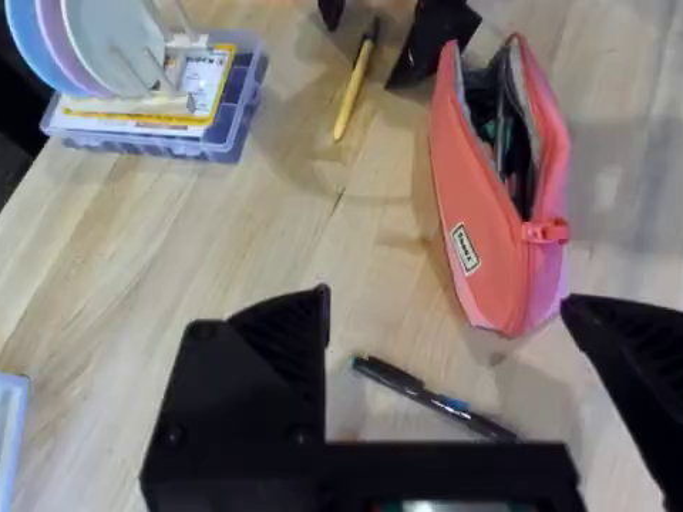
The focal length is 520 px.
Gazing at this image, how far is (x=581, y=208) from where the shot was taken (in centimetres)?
43.1

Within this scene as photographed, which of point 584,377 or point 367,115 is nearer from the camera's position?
point 584,377

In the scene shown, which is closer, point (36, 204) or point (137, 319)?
point (137, 319)

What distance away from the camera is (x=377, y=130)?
1.589ft

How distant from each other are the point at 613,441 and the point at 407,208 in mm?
233

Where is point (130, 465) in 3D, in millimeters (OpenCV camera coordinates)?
(-164, 163, 397)

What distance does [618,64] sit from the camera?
47.9 cm

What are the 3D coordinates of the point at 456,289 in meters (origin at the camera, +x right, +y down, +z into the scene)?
(0.091, 0.027, 0.415)

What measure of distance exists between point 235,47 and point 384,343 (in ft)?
1.031

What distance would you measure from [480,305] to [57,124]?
0.421 m

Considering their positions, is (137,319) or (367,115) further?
(367,115)

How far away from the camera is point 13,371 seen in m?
0.439

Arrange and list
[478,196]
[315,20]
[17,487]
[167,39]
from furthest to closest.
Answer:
[315,20], [167,39], [17,487], [478,196]

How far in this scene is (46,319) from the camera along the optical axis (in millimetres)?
453

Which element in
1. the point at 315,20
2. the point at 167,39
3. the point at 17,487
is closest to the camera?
the point at 17,487

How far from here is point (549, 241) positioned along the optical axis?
32.1 cm

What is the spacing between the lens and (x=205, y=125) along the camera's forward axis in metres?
0.466

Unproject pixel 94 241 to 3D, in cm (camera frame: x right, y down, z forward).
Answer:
(-23.0, -1.4, 47.7)

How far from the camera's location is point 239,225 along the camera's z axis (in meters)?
0.464

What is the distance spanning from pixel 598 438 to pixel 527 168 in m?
0.199

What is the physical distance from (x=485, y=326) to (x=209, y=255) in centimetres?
24.0

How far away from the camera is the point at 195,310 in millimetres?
438

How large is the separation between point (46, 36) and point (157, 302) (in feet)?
0.735
